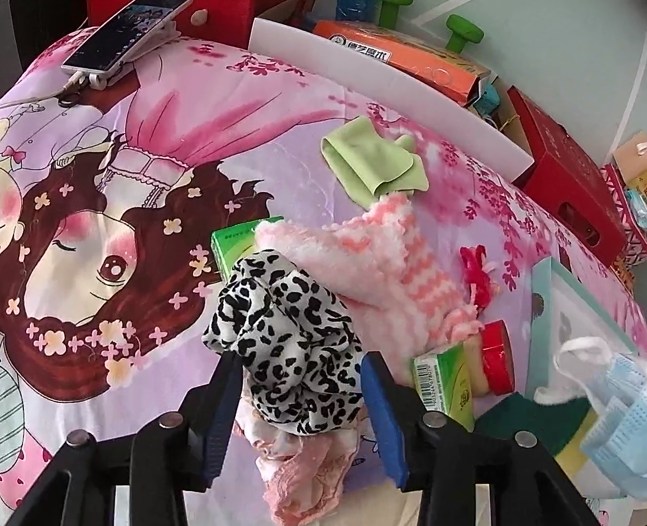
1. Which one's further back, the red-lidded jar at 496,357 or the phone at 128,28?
The phone sits farther back.
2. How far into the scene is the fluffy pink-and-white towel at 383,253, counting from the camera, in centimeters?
Close to 20.9 cm.
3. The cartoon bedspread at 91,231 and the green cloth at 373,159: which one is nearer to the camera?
The nearer one is the cartoon bedspread.
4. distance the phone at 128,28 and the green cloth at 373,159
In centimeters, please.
It's about 29.4 cm.
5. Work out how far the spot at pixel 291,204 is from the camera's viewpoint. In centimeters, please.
I'd estimate 22.5 cm.
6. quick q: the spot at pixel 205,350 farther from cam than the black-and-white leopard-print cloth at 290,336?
yes
